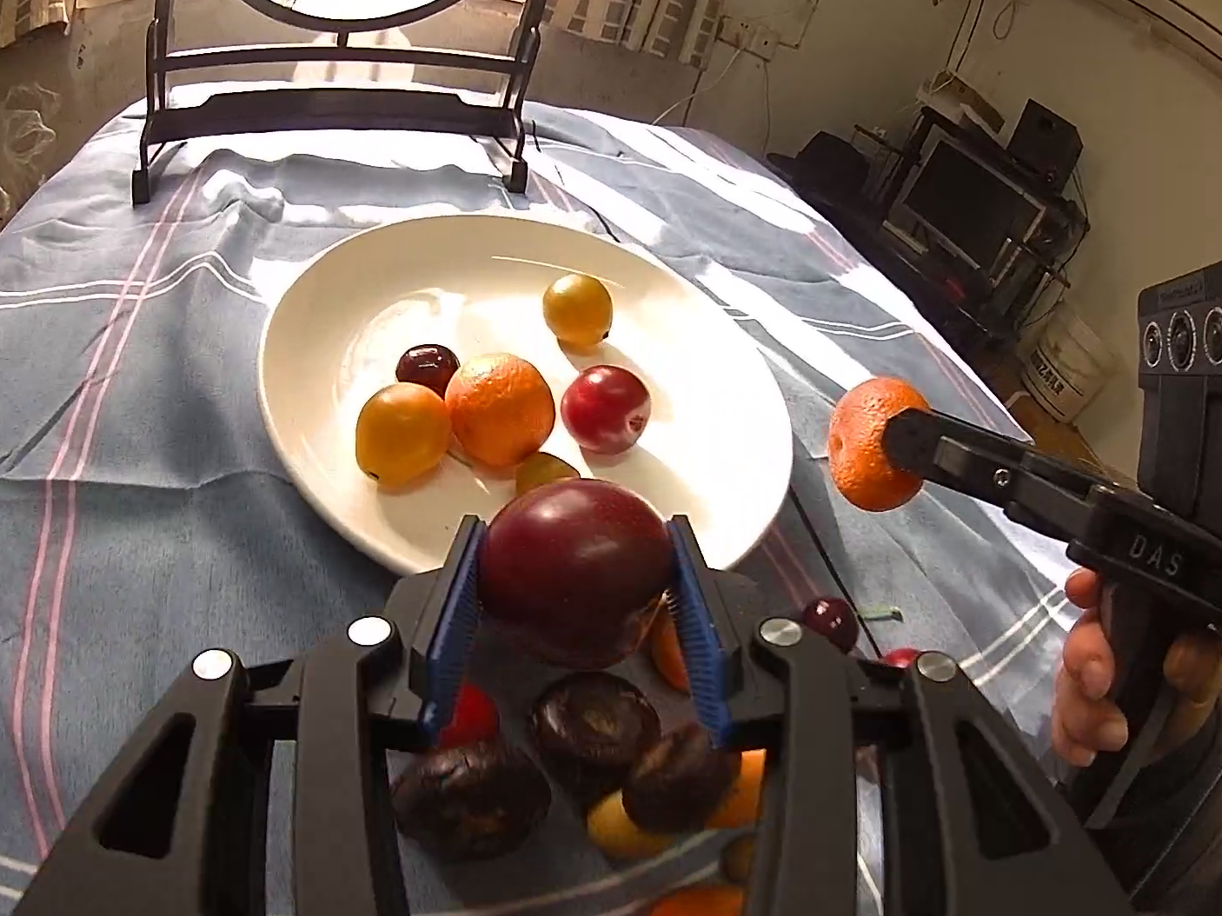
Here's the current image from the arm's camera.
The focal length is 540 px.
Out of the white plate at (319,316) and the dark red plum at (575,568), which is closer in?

The dark red plum sits closer.

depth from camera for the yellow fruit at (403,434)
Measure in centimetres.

Maybe 19 centimetres.

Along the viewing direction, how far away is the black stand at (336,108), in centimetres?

The black stand at (336,108) sits about 40 centimetres away.

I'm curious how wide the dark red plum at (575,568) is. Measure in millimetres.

Roughly 37 millimetres.

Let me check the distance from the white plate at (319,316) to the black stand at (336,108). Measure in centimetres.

Estimated: 29 centimetres.

